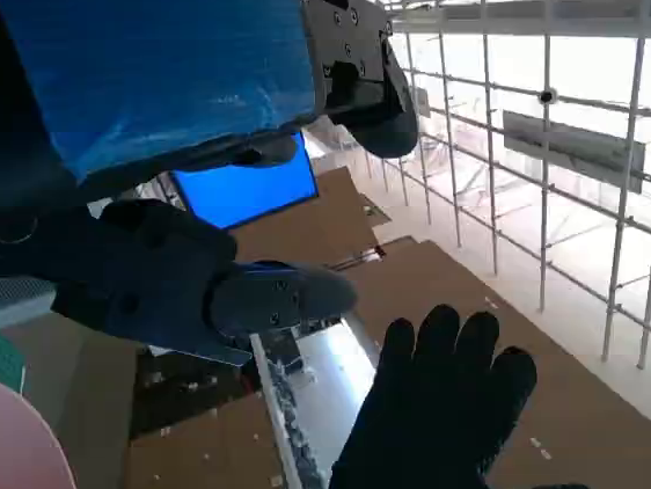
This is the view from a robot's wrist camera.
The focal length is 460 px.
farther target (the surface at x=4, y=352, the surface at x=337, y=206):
the surface at x=337, y=206
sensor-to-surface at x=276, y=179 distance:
114.2 cm
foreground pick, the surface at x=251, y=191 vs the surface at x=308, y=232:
the surface at x=251, y=191
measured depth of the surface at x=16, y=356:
52.3 cm
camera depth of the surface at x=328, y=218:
375.3 cm
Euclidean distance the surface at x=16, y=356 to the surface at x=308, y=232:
317.9 cm
